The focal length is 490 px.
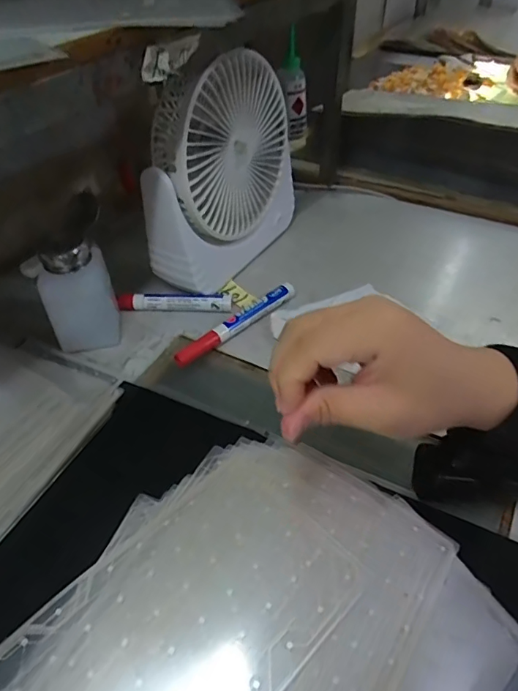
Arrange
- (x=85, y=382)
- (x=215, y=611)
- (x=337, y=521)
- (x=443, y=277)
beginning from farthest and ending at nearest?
(x=443, y=277)
(x=85, y=382)
(x=337, y=521)
(x=215, y=611)

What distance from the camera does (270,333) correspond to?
1.496 feet

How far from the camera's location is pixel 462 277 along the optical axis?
1.672ft

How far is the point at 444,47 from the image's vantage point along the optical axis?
1.254 metres

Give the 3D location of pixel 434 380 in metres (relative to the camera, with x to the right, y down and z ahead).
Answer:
(0.092, 0.018, 0.254)

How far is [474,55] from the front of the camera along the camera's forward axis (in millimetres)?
1222

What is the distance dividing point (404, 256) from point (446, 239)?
60mm

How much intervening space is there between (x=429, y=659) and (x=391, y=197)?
1.759 feet

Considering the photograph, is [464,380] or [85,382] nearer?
[464,380]

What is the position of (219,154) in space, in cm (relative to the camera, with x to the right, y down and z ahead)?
(-3.6, -17.2, 43.8)

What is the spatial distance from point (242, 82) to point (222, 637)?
0.422 m

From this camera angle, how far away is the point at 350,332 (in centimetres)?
25.0

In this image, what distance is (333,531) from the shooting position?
0.908 feet

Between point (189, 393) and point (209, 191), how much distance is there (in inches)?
7.21

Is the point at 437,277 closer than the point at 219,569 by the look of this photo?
No

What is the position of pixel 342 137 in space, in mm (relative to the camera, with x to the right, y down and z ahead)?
(122, -305, 715)

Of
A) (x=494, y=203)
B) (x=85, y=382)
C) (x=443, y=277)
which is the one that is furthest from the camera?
(x=494, y=203)

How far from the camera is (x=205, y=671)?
0.743 feet

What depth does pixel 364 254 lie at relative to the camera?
0.551m

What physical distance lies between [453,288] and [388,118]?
0.997 ft

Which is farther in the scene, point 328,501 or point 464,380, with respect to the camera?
point 328,501

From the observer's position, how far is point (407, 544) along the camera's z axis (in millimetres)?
277

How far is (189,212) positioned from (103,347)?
14.6 centimetres
